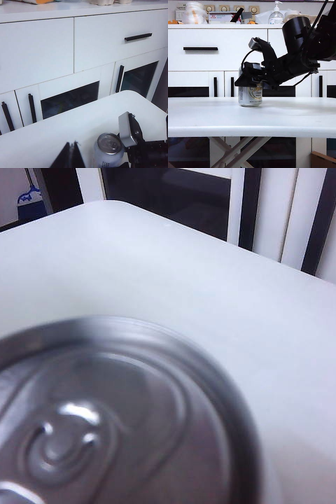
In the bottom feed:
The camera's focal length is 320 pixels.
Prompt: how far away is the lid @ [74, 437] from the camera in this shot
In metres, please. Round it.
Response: 0.18m

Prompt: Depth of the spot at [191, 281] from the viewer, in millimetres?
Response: 280mm

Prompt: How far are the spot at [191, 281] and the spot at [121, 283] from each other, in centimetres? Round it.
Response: 6cm

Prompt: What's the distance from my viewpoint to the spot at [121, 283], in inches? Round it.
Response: 11in

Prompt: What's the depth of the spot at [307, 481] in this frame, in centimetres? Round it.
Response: 15cm

